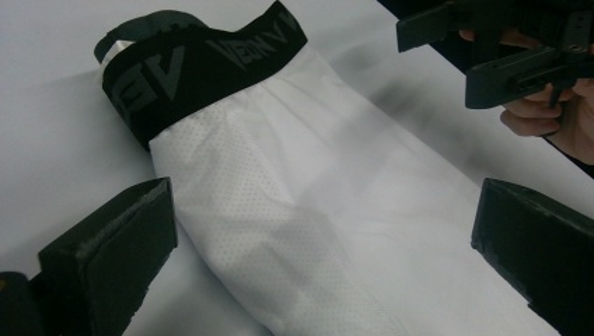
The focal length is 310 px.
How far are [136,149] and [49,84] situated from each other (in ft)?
0.19

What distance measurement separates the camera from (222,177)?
13.4 centimetres

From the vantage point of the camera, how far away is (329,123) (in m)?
0.22

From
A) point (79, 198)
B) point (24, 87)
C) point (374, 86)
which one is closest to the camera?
point (79, 198)

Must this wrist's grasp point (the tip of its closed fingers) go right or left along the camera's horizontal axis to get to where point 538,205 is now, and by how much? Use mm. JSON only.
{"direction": "right", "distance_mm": 48}

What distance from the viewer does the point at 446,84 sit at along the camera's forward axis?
350 millimetres

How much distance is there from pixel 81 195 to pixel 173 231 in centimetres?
7.2

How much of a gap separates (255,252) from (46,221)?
0.08 metres

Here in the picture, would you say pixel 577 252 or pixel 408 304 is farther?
pixel 408 304

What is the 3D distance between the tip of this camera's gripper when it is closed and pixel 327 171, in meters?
0.08

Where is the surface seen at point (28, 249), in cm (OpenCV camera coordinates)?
(-9.8, 3.0, 11.0)

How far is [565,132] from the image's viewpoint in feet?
0.78

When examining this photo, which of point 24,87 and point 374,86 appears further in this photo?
point 374,86

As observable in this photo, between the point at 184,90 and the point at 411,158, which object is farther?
the point at 411,158

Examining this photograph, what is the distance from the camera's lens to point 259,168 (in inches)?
5.76

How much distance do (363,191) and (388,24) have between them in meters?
0.28

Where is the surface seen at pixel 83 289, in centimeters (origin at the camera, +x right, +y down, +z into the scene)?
(-3.6, 2.0, 5.0)

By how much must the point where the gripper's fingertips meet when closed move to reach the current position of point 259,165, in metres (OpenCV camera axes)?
(-0.028, -0.009, 0.034)

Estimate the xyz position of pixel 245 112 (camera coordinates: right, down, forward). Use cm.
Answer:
(-2.6, -2.9, 15.7)

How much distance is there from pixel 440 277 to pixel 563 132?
0.17 meters

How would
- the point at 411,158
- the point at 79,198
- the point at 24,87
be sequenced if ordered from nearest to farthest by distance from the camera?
the point at 79,198 → the point at 24,87 → the point at 411,158

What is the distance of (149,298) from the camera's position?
11.7cm

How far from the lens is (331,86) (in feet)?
0.81

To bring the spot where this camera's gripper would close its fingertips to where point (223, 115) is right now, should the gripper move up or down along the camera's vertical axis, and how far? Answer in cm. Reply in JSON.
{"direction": "up", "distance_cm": 3.2}

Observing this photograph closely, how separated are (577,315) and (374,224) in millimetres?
125

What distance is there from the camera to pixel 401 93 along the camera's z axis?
0.968 feet

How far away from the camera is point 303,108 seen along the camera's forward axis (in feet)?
0.71
